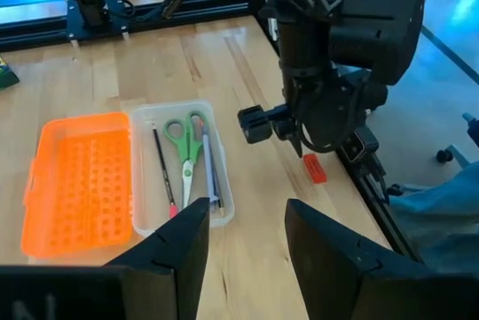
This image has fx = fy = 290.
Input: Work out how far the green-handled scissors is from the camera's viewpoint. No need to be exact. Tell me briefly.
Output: The green-handled scissors appears at a camera distance of 45 cm.
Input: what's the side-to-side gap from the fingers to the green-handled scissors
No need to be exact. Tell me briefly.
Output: The lateral offset of the green-handled scissors from the gripper fingertips is 6 cm left.
